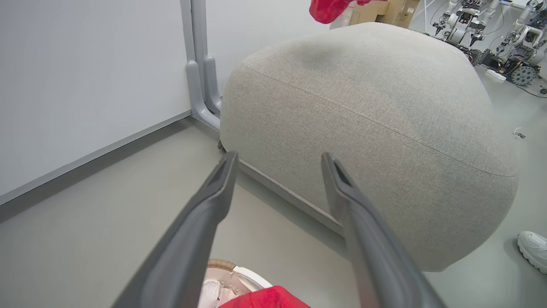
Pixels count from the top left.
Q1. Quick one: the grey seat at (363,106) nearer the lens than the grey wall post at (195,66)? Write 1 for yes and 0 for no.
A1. 1

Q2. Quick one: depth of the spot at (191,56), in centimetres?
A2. The estimated depth of the spot at (191,56) from the camera is 59.6cm.

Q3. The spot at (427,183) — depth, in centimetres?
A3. The camera sees the spot at (427,183) at a depth of 29.2cm.

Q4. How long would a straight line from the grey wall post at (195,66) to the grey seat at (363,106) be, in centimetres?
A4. The direct distance between the grey wall post at (195,66) and the grey seat at (363,106) works out to 49.6cm.

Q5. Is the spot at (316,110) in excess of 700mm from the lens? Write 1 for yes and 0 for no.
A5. 0

